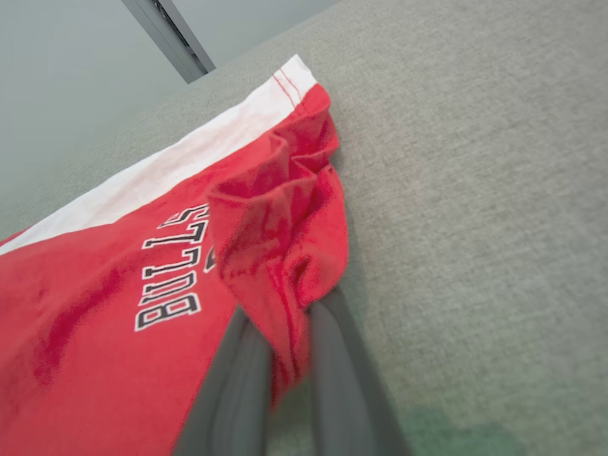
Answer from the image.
| estimated depth of the point at (515,230) | 10.0 cm. |
| depth of the point at (446,187) | 11.6 cm. |
| lens-to-point at (71,192) distance | 23.2 cm. |
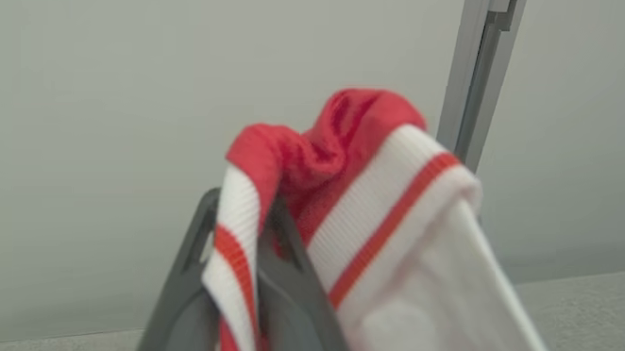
| estimated depth of the point at (329,52) | 45.4 cm. |
| depth of the point at (22,175) | 46.0 cm. |
| lens-to-point at (115,8) distance | 39.5 cm. |
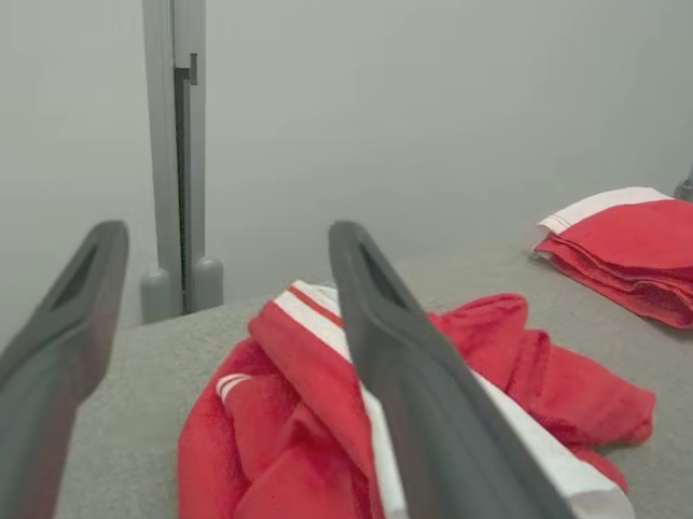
| estimated depth of the point at (417,443) | 7.0 cm. |
| depth of the point at (137,146) | 52.5 cm. |
| lens-to-point at (308,201) distance | 68.3 cm. |
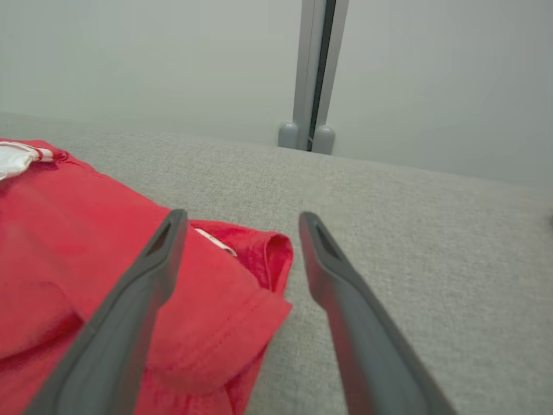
| estimated depth of the point at (261,363) | 13.8 cm. |
| depth of the point at (347,218) | 21.4 cm. |
| lens-to-point at (375,387) distance | 5.7 cm. |
